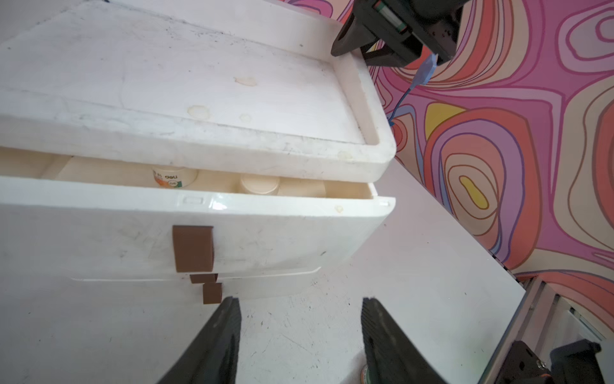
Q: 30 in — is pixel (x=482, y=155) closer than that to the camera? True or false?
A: True.
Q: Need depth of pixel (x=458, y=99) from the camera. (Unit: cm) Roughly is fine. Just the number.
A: 53
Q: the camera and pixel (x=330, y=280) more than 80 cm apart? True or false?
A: False.
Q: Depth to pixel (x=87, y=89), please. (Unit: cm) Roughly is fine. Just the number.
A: 12
